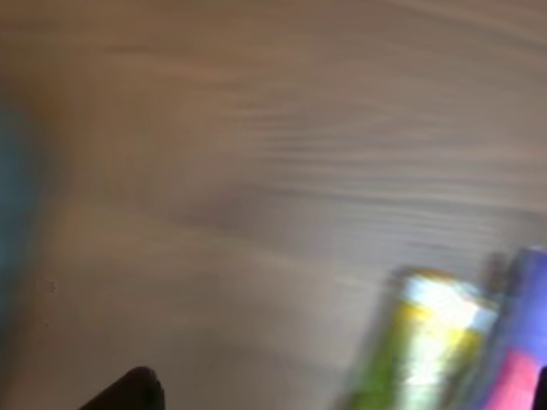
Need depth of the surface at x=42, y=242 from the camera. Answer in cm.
Around 43.1 centimeters
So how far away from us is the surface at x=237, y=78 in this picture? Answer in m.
Around 0.445 meters
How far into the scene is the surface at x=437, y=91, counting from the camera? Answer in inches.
Around 17.4 inches
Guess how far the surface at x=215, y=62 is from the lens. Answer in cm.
Around 44.7 centimeters
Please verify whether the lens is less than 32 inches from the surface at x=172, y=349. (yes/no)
Yes
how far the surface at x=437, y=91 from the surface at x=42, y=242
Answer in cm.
Around 31.0 centimeters
